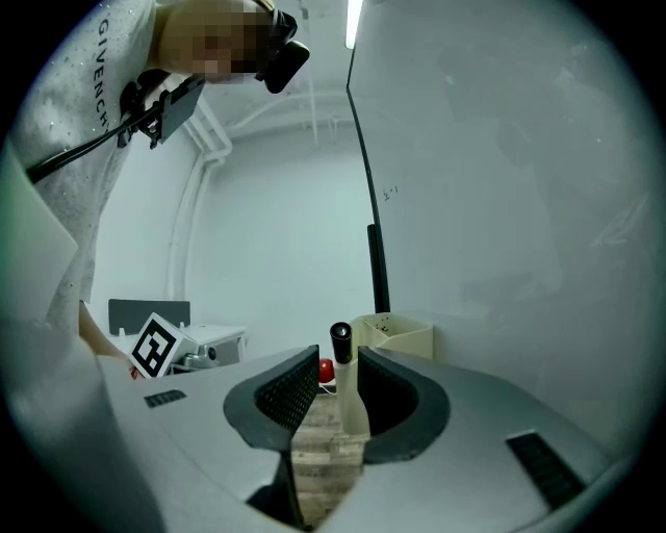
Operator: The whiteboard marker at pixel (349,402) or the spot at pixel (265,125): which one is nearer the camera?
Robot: whiteboard marker at pixel (349,402)
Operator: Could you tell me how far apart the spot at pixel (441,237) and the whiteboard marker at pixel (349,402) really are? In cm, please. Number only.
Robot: 18.7
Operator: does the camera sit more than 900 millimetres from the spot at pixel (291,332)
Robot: yes
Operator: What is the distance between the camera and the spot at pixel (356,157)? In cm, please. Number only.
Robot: 176.7
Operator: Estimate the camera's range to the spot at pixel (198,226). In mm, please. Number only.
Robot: 1587
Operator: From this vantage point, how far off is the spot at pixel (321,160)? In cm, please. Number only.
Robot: 176.1
